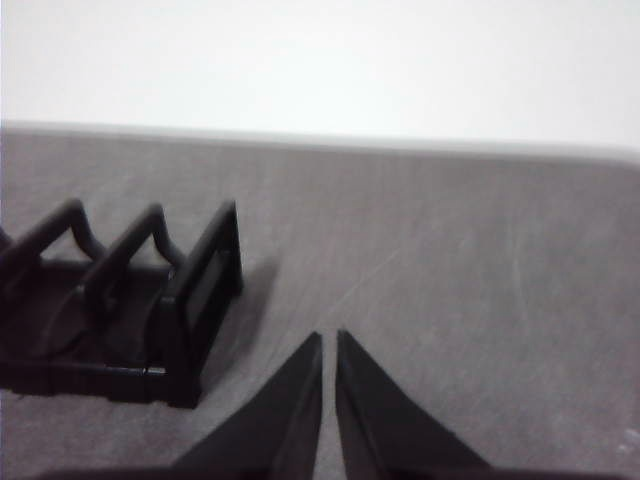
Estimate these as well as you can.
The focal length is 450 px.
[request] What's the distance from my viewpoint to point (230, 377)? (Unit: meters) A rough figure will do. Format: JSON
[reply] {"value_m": 0.28}
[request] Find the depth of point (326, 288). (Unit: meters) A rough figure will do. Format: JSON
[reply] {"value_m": 0.36}
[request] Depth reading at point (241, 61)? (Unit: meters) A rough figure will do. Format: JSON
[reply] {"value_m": 0.68}
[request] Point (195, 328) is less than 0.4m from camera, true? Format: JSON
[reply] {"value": true}
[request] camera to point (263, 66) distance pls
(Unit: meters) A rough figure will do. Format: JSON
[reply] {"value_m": 0.68}
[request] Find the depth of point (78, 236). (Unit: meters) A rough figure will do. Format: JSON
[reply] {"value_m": 0.33}
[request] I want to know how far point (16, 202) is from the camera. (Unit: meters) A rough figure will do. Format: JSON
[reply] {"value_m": 0.49}
